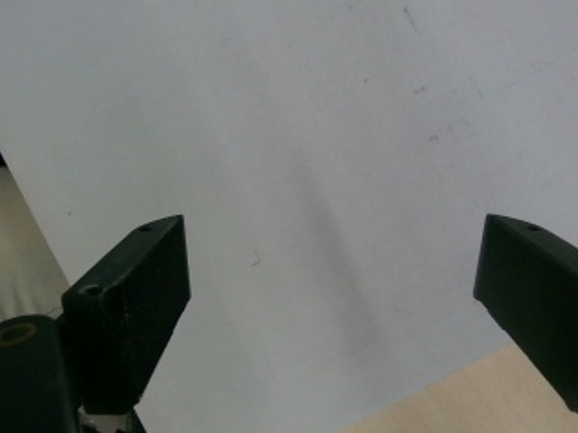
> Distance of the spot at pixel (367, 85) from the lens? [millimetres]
211 mm
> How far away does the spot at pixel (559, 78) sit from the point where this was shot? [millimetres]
205 mm
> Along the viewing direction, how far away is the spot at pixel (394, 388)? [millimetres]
208 mm
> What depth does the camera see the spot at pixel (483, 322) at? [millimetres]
206 mm
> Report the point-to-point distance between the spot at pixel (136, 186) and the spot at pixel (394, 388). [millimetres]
178 mm
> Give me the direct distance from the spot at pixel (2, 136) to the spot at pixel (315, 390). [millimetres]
225 mm
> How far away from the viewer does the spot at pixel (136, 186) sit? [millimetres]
218 mm
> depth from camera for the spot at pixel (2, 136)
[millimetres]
223 mm
